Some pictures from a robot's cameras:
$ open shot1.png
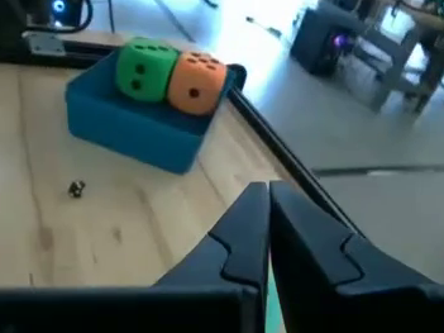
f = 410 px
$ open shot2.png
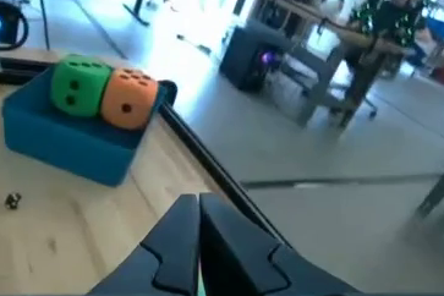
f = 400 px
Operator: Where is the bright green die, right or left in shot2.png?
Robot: left
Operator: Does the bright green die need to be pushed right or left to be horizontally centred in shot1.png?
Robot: right
